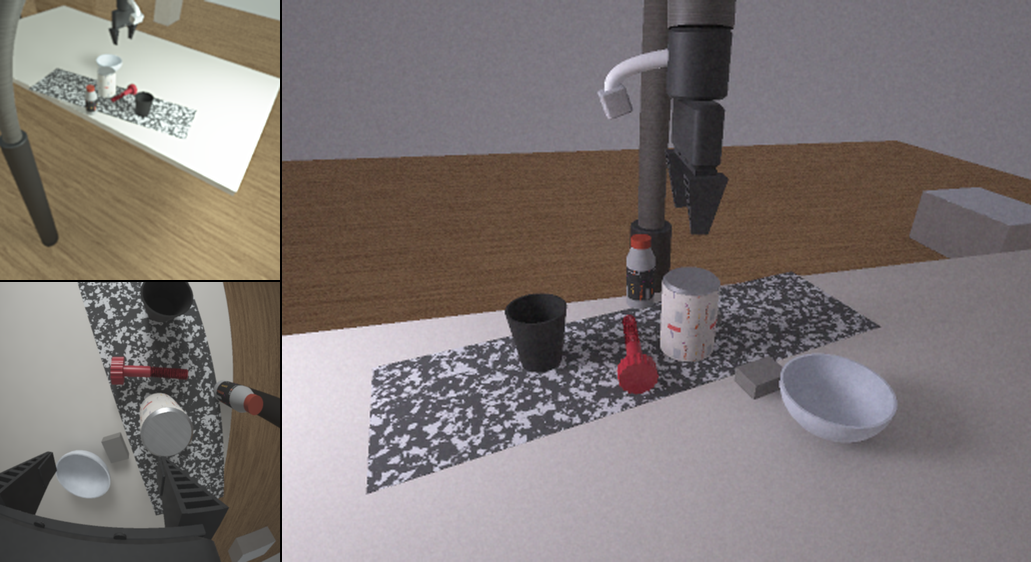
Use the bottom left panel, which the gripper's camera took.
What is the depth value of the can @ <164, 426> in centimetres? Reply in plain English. The camera's distance to the can @ <164, 426> comes out to 22.1 cm.
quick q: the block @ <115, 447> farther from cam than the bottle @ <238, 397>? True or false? True.
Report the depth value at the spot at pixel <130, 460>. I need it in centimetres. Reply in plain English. The estimated depth of the spot at pixel <130, 460> from the camera is 36.8 cm.
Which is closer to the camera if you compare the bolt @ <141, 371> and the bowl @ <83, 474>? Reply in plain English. In the comparison between the bolt @ <141, 371> and the bowl @ <83, 474>, the closer to the camera is the bolt.
